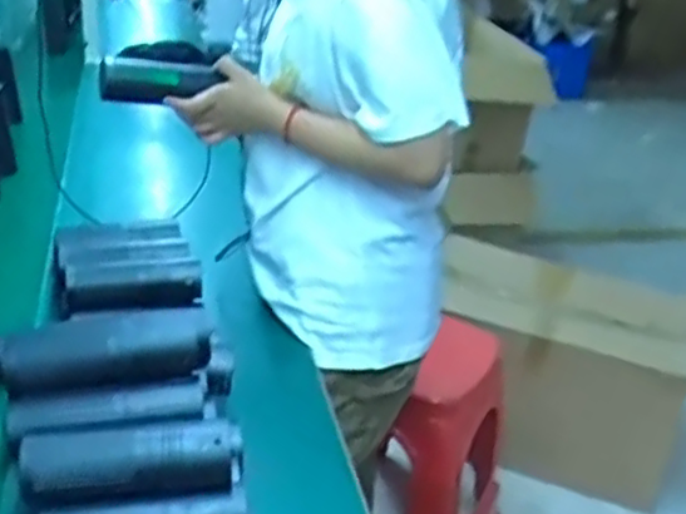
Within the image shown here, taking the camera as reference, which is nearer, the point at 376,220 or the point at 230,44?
the point at 376,220

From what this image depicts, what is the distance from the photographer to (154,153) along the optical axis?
253.0 centimetres

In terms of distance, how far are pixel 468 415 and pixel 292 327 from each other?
834mm

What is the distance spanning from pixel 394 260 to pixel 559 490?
3.510 feet

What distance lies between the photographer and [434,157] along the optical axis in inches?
39.47

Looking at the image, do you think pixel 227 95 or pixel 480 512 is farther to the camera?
pixel 480 512

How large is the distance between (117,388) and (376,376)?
46.4 cm

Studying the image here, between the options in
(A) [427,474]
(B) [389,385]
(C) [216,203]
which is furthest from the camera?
(A) [427,474]

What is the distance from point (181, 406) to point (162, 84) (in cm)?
48.2

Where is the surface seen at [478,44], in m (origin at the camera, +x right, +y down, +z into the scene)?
(0.384, -0.603, 2.322)

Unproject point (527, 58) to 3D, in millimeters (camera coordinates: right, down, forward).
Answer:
(514, -555, 2284)

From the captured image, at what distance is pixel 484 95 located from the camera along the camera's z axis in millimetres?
2501

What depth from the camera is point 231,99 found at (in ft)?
3.33

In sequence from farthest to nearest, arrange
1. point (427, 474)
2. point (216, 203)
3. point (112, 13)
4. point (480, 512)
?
point (112, 13)
point (480, 512)
point (427, 474)
point (216, 203)

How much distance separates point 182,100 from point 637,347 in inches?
58.77

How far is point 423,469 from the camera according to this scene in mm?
1514

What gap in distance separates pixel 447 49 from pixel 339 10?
14.0 cm

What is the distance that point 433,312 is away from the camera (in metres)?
1.14

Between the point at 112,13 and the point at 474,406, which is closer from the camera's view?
the point at 474,406

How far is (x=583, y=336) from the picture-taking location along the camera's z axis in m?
2.18

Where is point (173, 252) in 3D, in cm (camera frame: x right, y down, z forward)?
(-21.8, -0.6, 105.8)

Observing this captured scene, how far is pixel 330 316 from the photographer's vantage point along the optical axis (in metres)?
1.07

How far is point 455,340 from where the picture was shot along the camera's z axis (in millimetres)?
1738
